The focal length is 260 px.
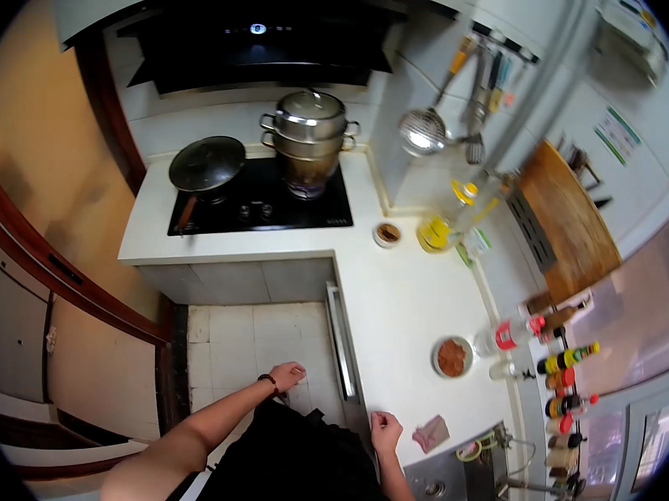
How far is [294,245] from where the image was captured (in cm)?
97.0

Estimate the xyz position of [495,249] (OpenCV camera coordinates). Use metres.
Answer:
(0.624, -0.001, 0.858)

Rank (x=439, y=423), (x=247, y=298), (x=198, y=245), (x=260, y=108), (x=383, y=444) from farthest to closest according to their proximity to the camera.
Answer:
(x=247, y=298) > (x=260, y=108) > (x=198, y=245) > (x=439, y=423) > (x=383, y=444)

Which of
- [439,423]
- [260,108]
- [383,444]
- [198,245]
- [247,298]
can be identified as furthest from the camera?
[247,298]

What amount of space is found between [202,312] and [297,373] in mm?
1171

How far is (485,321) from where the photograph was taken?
84.9 cm

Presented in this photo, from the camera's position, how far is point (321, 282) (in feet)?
4.140

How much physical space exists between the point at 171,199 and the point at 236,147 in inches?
14.95

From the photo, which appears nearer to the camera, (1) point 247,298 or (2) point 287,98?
(2) point 287,98

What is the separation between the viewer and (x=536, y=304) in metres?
0.734

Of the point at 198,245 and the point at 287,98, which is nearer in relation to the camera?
the point at 287,98

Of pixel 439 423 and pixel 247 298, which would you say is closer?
pixel 439 423

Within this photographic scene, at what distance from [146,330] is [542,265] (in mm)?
1840

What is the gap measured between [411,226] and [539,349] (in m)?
0.721

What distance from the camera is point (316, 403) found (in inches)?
51.44

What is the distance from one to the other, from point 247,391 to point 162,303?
1.139 meters

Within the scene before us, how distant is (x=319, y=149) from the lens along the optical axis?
84.6cm

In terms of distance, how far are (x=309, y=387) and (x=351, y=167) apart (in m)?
1.235

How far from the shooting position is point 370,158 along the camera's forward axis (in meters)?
1.205

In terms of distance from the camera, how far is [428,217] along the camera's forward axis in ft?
3.318

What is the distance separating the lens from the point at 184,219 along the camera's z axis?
0.732 metres

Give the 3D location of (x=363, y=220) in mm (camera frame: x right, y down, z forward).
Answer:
(118, -123, 1032)

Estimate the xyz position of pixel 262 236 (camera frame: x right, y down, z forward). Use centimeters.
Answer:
(-26.9, -5.0, 94.2)
